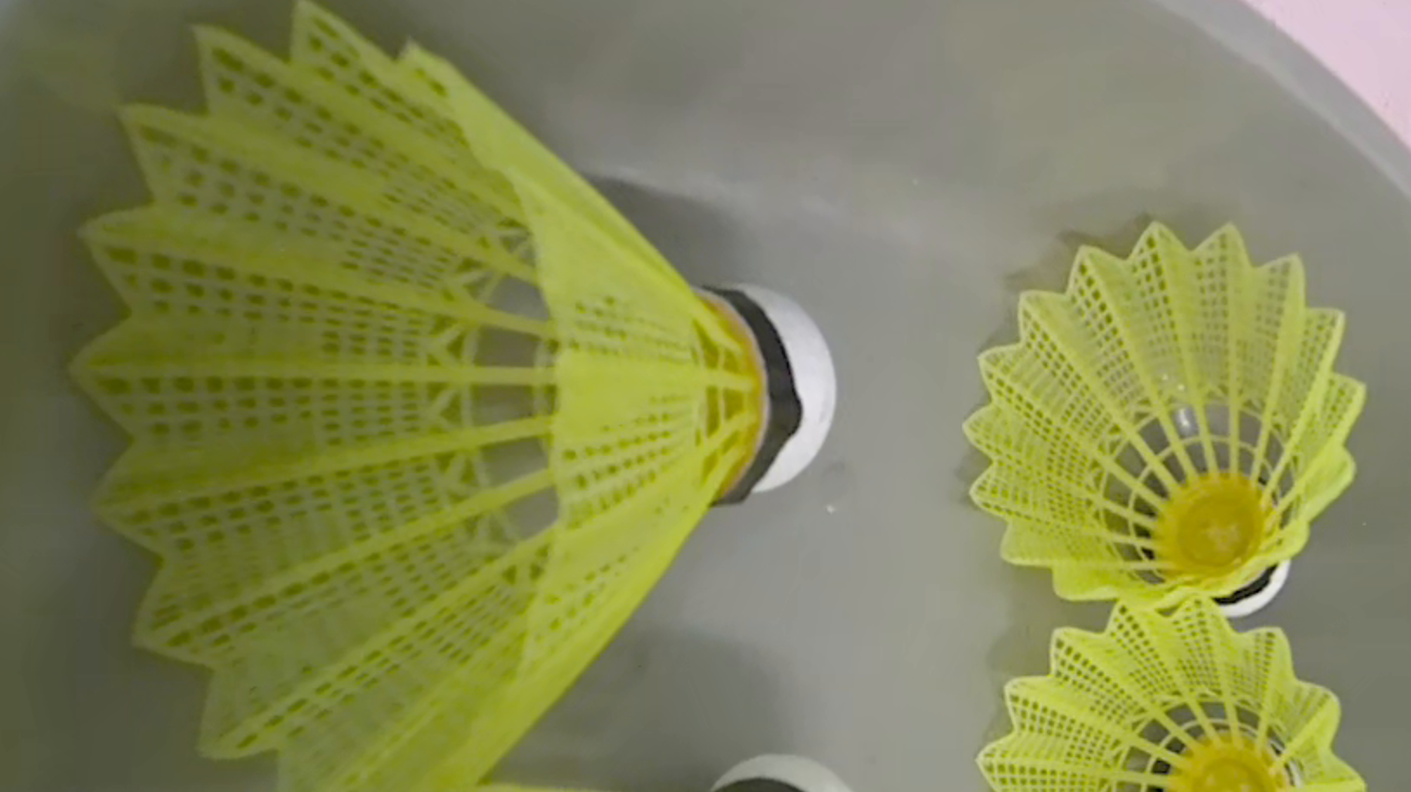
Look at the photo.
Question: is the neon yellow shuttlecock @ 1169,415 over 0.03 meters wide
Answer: Yes

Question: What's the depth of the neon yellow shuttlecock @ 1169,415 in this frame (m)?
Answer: It's 0.208 meters away.

